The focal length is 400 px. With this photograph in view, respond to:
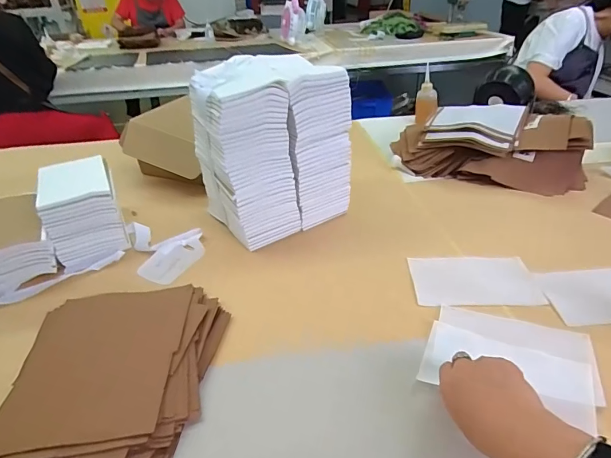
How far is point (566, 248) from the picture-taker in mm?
661

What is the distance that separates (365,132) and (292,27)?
163.5 cm

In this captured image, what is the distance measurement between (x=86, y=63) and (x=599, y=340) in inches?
92.81

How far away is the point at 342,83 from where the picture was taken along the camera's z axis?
2.105 ft

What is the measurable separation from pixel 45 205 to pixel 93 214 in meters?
0.069

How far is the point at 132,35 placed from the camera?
242.2 cm

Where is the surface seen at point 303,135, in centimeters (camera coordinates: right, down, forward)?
(-0.4, -15.4, 65.8)

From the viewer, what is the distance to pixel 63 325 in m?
0.539

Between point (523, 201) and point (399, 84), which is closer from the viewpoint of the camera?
point (523, 201)

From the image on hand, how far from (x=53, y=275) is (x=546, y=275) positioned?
0.783 m

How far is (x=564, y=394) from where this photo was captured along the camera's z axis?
442 mm

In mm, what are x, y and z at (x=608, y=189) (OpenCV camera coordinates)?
(605, -79, 796)

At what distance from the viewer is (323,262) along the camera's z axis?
2.248 feet

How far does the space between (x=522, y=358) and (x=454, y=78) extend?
99.16 inches

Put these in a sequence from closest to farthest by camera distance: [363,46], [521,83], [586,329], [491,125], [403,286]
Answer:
[586,329], [403,286], [491,125], [521,83], [363,46]

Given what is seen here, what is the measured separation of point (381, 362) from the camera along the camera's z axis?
0.509 meters

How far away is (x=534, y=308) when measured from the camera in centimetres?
55.1

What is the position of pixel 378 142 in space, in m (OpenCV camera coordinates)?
(0.196, -0.232, 1.065)

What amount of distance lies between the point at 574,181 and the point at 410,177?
32.3 cm

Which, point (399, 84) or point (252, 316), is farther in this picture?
point (399, 84)

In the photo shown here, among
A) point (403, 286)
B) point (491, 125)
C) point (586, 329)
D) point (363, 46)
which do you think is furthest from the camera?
point (363, 46)

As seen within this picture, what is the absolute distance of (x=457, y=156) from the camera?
0.877m

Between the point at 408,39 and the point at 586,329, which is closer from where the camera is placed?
the point at 586,329
